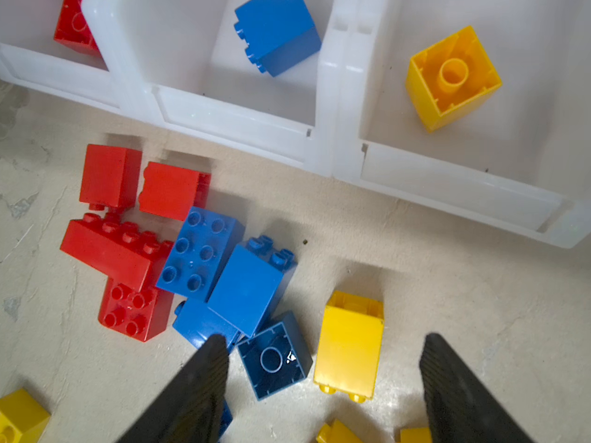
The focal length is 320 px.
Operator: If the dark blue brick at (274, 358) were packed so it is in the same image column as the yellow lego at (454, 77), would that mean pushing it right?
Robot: yes
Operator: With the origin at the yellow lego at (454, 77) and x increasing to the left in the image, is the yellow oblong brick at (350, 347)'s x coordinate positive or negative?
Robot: positive
